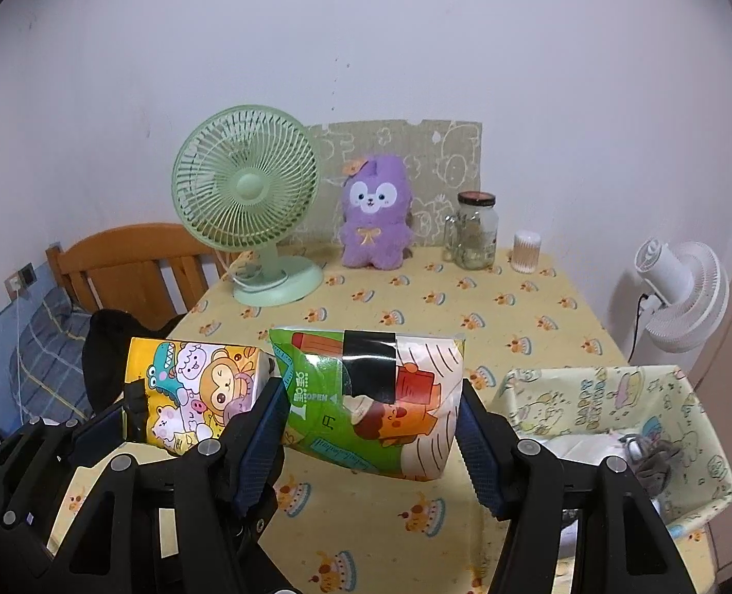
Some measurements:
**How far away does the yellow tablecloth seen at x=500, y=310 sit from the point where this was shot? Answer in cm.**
47 centimetres.

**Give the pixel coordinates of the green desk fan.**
x=247, y=207

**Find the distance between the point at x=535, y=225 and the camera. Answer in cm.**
64 centimetres.

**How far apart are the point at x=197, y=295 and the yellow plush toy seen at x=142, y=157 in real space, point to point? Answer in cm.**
I can't spot any yellow plush toy.

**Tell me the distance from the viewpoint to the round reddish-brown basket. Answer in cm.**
The camera can't see the round reddish-brown basket from here.

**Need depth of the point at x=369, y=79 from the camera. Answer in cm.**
53 centimetres.

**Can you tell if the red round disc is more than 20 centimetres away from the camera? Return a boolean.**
This photo doesn't show any red round disc.

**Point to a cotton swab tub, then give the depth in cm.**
x=527, y=253, 55 centimetres

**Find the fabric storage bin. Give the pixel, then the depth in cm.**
x=613, y=392, 21 centimetres

